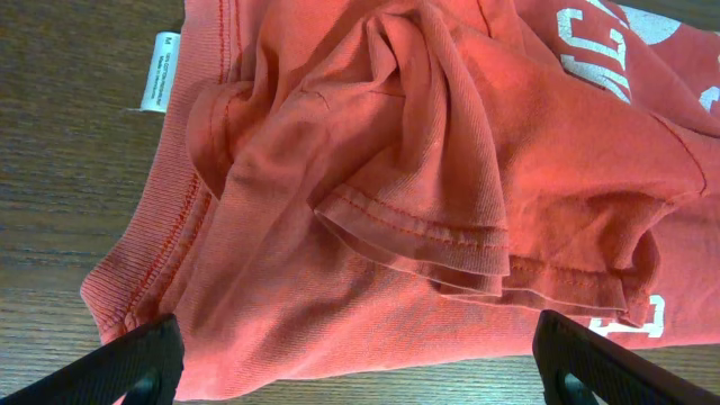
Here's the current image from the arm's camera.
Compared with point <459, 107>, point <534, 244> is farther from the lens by 2.5 cm.
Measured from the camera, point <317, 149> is 13.4 cm away.
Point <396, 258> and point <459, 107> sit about 5.8 cm from each other.
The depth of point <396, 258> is 13.1 cm.
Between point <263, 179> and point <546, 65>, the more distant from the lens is point <546, 65>.
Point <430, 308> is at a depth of 14.0 cm.
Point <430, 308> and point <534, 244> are 5.5 cm apart.
